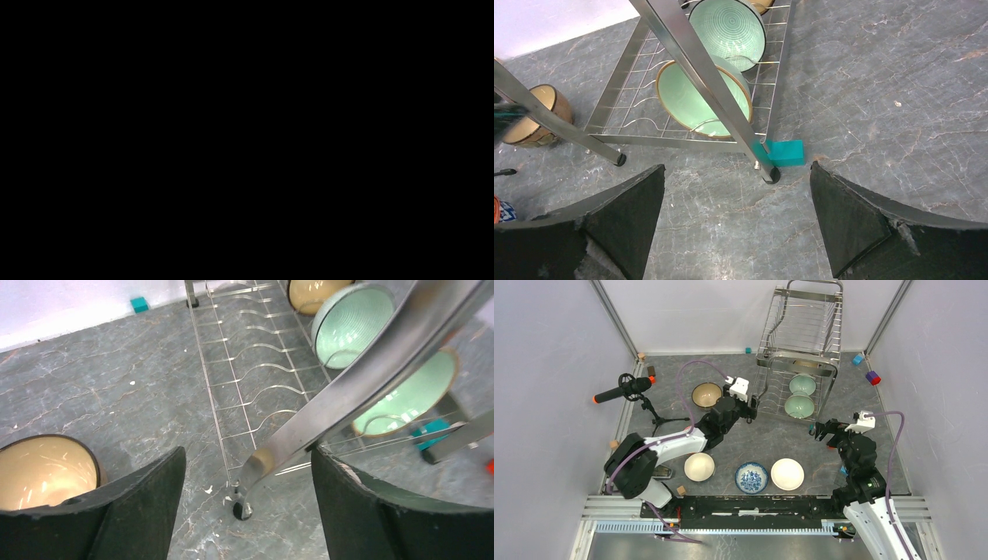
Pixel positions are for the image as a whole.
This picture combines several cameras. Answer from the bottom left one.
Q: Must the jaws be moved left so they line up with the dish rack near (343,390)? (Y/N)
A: N
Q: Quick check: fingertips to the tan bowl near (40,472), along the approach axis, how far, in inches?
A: Around 2.0 inches
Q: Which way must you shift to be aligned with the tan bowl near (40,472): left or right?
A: Left
